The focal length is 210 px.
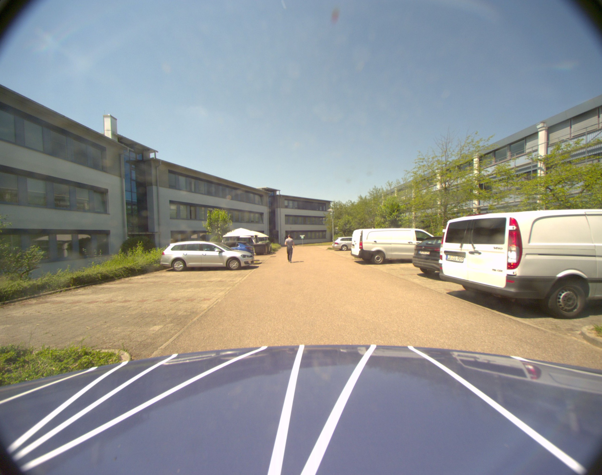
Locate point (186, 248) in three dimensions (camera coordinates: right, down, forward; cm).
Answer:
(-576, 42, 1052)

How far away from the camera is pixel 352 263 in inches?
494

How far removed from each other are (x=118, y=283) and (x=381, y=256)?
11655mm

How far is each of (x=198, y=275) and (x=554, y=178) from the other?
1540 cm

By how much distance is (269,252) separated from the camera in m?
20.9

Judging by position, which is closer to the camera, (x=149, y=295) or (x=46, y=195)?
(x=149, y=295)

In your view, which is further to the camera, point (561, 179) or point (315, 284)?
point (561, 179)

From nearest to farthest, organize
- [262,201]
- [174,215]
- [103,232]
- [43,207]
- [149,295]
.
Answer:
[149,295] < [43,207] < [103,232] < [174,215] < [262,201]

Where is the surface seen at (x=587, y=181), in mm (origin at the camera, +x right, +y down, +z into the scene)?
(11799, -2418, 8751)

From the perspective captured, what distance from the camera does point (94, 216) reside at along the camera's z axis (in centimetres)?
1536

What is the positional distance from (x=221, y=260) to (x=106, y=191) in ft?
44.3

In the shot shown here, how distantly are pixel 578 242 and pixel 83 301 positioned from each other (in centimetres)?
1109

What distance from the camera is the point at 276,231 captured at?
134ft

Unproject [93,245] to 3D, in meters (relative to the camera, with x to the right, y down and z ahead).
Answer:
(-15.18, 0.41, 15.35)

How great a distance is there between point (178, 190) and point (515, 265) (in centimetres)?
2655

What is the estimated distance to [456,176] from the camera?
16277mm

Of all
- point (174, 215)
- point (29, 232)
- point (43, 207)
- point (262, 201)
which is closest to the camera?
point (29, 232)

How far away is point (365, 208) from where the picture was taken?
30945 mm

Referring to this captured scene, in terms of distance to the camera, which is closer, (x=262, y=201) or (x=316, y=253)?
(x=316, y=253)

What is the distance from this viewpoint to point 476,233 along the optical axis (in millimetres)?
4167

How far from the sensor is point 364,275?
28.7 feet

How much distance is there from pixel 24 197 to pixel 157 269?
868 cm

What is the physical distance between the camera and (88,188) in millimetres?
14925
